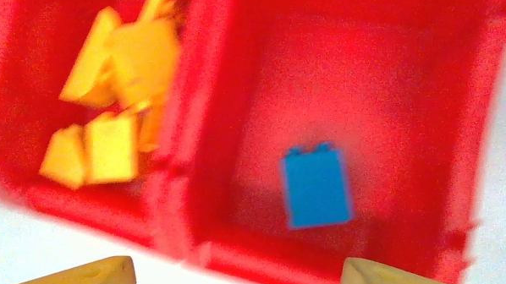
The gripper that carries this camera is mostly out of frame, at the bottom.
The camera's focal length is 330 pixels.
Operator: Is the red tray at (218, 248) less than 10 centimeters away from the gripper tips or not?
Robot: Yes
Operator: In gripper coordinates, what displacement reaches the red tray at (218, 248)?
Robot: 1.0 centimeters left, 5.0 centimeters down, 6.5 centimeters forward
